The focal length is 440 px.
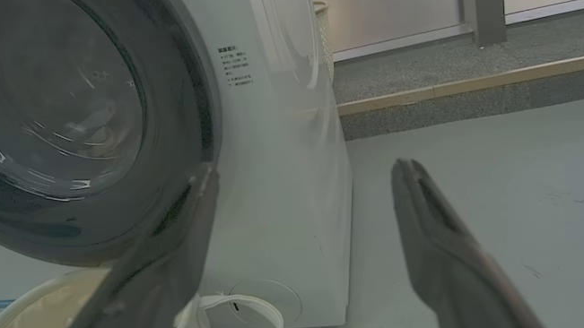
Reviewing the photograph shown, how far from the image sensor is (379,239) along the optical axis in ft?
2.90

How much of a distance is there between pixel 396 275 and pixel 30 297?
1.901 ft

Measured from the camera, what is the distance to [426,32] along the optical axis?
1.41m

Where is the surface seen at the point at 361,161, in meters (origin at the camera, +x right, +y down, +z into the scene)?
(0.177, -0.006, 1.135)

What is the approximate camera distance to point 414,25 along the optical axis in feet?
4.65

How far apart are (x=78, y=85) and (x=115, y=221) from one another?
0.20 m

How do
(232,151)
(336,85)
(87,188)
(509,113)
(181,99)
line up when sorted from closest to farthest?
(181,99) < (232,151) < (87,188) < (509,113) < (336,85)

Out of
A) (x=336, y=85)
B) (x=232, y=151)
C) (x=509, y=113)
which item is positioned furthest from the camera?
(x=336, y=85)

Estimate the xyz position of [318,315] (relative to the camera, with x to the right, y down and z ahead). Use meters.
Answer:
(0.038, 0.226, 0.689)

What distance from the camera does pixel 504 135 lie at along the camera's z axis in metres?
1.08

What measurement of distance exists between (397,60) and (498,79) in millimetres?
347

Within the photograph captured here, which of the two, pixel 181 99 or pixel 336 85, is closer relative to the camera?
pixel 181 99

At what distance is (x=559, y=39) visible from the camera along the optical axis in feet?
3.97

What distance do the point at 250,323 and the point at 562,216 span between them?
1.952 ft

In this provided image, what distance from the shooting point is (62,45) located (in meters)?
0.57

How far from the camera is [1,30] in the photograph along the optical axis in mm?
553

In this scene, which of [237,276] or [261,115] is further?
[237,276]

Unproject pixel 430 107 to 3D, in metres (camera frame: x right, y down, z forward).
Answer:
(0.376, -0.155, 1.190)

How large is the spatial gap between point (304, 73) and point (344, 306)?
361 millimetres

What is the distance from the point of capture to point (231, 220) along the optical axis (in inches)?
24.06

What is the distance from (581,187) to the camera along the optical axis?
864 mm

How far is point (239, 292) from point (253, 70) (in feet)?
1.16

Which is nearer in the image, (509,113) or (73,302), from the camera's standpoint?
(73,302)
